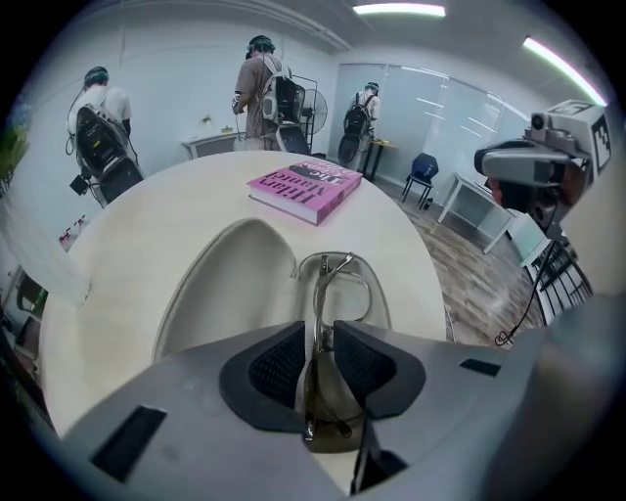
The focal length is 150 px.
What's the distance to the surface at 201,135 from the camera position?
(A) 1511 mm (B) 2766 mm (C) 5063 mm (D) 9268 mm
A
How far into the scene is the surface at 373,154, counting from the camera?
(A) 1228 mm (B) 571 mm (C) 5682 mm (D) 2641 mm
D
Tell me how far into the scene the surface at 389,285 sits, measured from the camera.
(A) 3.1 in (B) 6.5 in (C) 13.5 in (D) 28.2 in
B
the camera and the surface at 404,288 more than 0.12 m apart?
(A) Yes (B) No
A
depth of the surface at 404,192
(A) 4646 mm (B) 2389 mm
B
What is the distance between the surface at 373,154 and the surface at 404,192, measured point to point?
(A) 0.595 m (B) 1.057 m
B
